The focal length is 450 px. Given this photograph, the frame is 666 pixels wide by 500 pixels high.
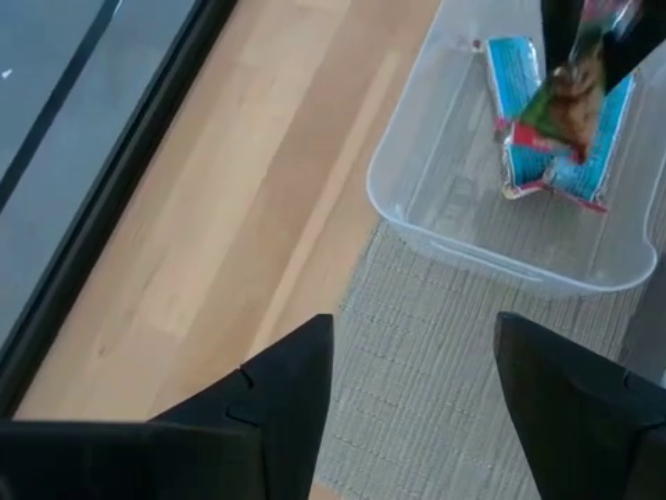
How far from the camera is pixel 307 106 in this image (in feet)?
1.146

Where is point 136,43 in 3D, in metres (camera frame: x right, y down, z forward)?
(-0.579, -0.610, 1.362)

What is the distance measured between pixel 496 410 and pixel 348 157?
19.6 cm

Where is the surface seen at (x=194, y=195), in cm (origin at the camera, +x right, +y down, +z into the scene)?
(-10.5, -4.2, 35.1)

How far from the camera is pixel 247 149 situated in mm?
352

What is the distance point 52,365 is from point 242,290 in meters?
0.156

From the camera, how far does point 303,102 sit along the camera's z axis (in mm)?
351

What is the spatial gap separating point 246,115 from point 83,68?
1.327 metres

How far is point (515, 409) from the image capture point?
8.9 centimetres

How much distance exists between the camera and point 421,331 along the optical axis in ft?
0.924

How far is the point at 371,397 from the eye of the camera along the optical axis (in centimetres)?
27.8

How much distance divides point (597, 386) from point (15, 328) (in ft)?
1.275

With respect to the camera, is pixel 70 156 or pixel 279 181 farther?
pixel 70 156

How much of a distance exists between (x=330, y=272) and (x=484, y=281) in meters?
0.102

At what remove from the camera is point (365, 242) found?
0.307 meters

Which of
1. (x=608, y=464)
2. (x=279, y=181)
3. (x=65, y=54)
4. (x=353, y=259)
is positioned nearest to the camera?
(x=608, y=464)

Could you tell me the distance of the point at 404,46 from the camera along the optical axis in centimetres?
34.3

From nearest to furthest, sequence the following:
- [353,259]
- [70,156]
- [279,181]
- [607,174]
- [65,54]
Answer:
[607,174], [353,259], [279,181], [70,156], [65,54]

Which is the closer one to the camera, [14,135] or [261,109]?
[261,109]

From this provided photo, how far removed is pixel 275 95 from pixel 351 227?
13.0 cm

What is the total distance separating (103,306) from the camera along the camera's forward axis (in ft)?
1.127

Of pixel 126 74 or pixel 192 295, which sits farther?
pixel 126 74

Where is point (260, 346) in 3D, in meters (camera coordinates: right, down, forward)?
(-0.049, 0.065, 0.306)
